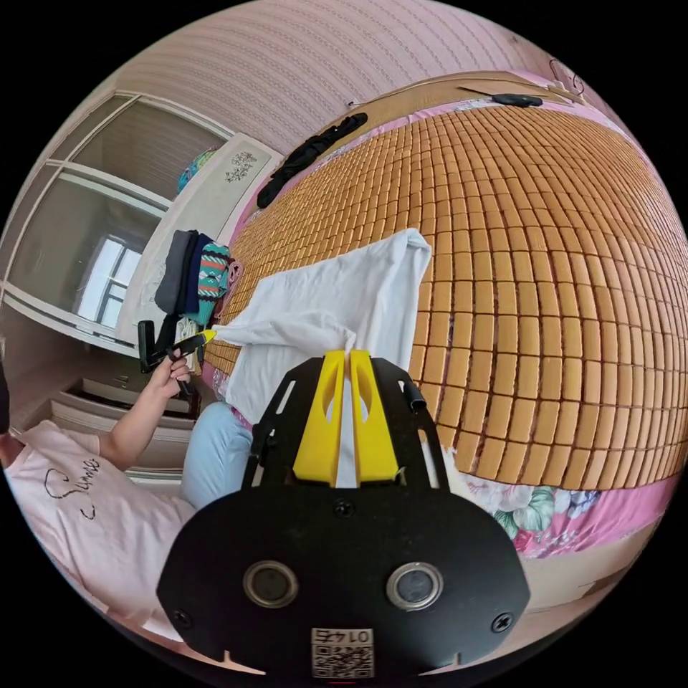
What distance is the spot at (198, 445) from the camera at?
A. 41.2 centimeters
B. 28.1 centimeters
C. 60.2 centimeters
A. 41.2 centimeters
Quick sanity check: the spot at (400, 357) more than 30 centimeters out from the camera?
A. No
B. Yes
A. No
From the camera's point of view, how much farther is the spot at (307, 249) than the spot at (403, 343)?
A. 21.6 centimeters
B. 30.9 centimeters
A. 21.6 centimeters
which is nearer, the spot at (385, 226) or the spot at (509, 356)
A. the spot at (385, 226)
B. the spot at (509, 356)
B. the spot at (509, 356)
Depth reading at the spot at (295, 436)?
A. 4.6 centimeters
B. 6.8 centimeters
B. 6.8 centimeters
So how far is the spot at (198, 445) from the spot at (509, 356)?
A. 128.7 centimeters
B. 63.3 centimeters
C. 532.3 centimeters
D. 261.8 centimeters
B. 63.3 centimeters
